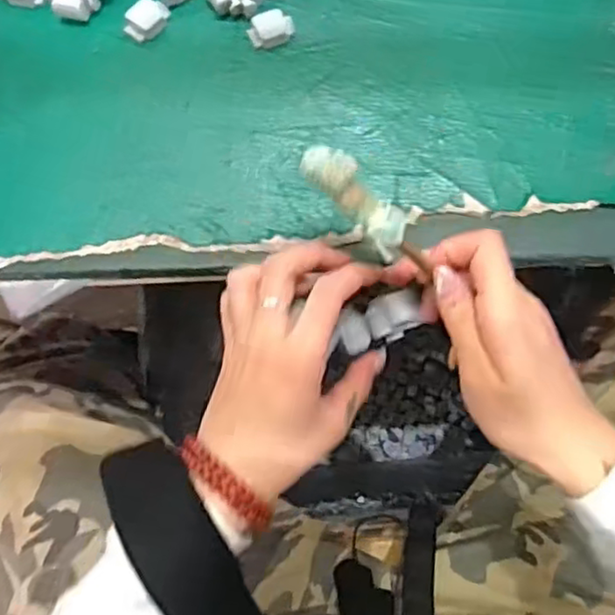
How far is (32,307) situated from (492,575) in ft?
1.485

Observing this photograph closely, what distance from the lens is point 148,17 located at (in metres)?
0.391

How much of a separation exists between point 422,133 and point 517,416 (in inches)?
6.75

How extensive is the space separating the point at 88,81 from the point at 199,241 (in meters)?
0.130

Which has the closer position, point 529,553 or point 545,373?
point 545,373

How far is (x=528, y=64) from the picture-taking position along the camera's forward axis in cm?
39.1

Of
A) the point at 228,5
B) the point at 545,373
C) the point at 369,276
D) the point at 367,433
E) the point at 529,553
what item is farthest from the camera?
the point at 367,433

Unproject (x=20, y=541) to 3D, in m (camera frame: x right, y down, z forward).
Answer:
(-0.232, 0.188, 0.589)

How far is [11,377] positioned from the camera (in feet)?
2.306

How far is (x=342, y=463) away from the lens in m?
1.126

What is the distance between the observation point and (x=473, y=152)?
38.2 cm

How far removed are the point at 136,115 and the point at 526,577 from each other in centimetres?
43.7

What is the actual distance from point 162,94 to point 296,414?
0.708 ft

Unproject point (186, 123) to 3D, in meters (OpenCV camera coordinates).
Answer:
(-0.073, -0.115, 0.406)

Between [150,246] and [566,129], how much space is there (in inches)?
10.12

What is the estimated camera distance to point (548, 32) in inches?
15.51

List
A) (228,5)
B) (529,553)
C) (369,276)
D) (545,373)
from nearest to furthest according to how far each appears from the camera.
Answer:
(545,373) < (369,276) < (228,5) < (529,553)

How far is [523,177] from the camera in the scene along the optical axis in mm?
379

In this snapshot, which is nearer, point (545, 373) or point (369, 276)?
point (545, 373)

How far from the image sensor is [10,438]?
2.054 ft

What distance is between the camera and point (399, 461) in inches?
44.14

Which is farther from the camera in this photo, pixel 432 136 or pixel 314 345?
pixel 432 136

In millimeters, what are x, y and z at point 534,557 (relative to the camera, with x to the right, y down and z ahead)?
(175, 188, 521)
